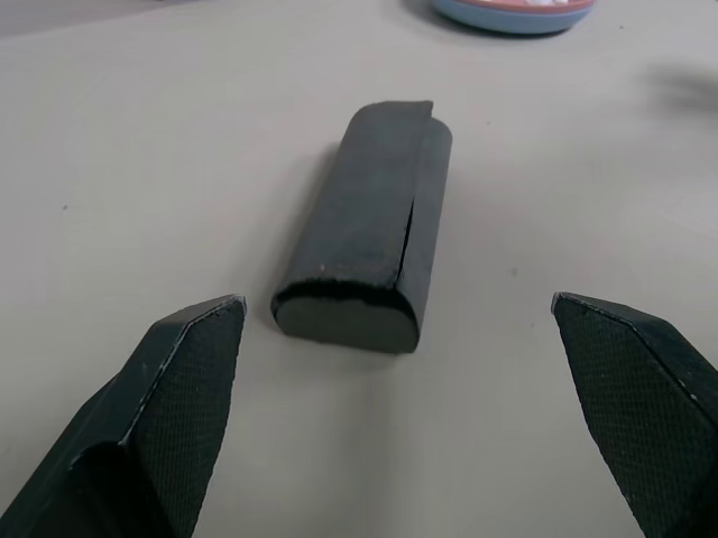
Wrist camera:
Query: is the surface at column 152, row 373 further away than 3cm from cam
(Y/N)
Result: Y.
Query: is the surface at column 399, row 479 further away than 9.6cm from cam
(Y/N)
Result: Y.
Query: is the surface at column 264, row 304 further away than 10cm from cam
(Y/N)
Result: Y.
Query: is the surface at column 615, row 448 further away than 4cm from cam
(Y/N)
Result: Y.
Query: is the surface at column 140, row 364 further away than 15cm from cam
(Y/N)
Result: N.
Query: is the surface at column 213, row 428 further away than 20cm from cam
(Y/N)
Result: N.
